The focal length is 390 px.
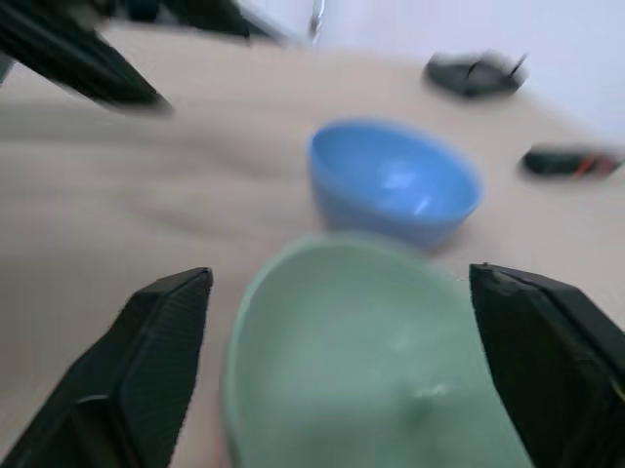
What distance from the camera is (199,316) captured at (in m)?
0.092

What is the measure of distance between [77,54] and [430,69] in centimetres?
60.2

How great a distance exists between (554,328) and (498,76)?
67.2cm

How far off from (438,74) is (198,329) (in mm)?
632

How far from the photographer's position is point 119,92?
14.2 centimetres

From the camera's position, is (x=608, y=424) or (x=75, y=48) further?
(x=75, y=48)

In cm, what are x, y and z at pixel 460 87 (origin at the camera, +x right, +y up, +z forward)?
(23.8, 22.8, 59.5)

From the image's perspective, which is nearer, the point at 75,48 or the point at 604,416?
the point at 604,416

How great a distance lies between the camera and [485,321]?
91 mm

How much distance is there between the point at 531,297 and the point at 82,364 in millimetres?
80

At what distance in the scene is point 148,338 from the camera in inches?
2.55

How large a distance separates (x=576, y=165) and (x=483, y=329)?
459mm

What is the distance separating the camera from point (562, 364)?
0.064 metres

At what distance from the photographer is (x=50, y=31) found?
129 millimetres

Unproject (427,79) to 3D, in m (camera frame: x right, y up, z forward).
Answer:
(0.204, 0.263, 0.652)

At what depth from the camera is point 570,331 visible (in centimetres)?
6.4

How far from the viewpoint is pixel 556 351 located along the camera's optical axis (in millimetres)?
66

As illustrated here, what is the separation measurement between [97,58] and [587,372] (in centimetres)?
16.6

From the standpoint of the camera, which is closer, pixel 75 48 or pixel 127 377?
pixel 127 377

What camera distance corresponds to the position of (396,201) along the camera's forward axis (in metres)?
0.316

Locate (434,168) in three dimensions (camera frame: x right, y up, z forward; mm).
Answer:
(106, 55, 321)
